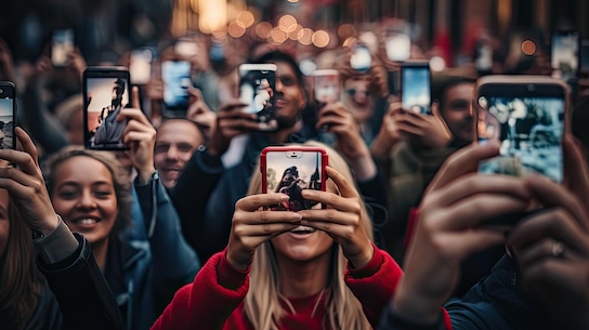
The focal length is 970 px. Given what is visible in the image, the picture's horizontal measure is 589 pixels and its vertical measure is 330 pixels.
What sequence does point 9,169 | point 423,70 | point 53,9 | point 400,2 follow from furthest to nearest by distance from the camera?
point 400,2 → point 53,9 → point 423,70 → point 9,169

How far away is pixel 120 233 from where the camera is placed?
3743 mm

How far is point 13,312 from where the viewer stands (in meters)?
2.99

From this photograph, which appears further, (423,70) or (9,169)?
(423,70)

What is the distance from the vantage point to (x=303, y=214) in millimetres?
2443

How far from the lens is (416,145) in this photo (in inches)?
196

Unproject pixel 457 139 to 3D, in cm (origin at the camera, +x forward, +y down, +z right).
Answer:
(548, -15, 92)

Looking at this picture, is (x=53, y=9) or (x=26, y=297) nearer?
(x=26, y=297)

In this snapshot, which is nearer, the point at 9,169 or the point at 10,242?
the point at 9,169

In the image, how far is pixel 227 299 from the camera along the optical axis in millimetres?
2528

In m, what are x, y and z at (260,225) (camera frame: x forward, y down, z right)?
(2.41, 0.15, -0.08)

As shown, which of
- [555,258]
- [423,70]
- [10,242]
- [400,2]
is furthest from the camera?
[400,2]

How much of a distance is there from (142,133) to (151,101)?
223 centimetres

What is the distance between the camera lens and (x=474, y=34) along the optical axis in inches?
897

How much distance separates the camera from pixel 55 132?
648cm

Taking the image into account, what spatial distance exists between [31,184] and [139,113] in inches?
36.6

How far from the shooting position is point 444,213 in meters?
1.87

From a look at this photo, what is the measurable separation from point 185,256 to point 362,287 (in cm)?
129

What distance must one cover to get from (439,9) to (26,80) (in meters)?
25.4

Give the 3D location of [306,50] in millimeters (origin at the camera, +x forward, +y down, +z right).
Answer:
(22028, -2607, 282)

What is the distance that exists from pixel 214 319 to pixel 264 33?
47302 mm

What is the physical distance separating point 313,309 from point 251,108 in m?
1.30

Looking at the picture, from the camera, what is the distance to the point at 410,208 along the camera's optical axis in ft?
15.3
